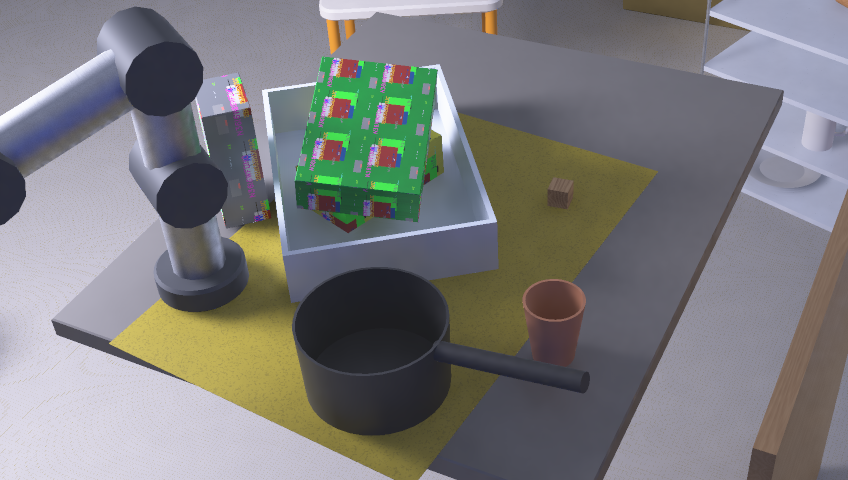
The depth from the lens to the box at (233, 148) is 1.45 meters.
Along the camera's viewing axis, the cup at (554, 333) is 1.24 meters out.
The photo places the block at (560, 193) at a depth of 1.50 meters.
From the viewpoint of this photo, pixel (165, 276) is 1.40 meters away.
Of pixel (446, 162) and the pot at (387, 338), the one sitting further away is pixel (446, 162).
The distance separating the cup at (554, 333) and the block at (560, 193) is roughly 0.30 meters.
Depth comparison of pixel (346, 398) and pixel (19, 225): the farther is pixel (19, 225).
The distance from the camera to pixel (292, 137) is 1.68 meters.
